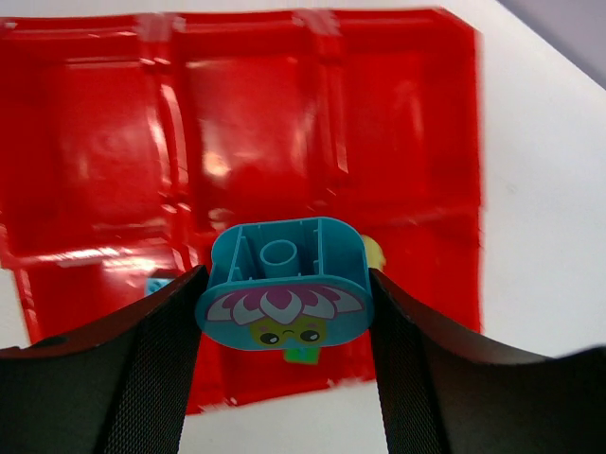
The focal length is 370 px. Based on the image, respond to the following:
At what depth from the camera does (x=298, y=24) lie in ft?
0.941

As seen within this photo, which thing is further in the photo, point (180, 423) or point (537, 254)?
point (537, 254)

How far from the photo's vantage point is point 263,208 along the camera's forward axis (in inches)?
13.73

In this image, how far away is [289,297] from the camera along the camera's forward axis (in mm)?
116

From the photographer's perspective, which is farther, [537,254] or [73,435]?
[537,254]

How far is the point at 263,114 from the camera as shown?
0.335 metres

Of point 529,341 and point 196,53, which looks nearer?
point 196,53

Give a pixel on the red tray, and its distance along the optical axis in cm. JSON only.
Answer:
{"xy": [417, 113], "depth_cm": 35.8}

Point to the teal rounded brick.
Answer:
(282,274)

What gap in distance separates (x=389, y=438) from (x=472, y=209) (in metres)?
0.237

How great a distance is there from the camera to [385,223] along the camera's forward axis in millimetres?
292

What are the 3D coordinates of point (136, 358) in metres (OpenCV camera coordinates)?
(-0.038, 0.030, 0.084)

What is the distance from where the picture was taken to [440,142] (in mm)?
335

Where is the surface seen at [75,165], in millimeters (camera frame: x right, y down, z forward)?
(-195, -55, 316)

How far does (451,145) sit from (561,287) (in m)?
0.247

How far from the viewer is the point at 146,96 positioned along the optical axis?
1.041ft

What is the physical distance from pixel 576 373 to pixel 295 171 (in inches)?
12.54

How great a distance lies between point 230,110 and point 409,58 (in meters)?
0.175

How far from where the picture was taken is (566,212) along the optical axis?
0.412 m
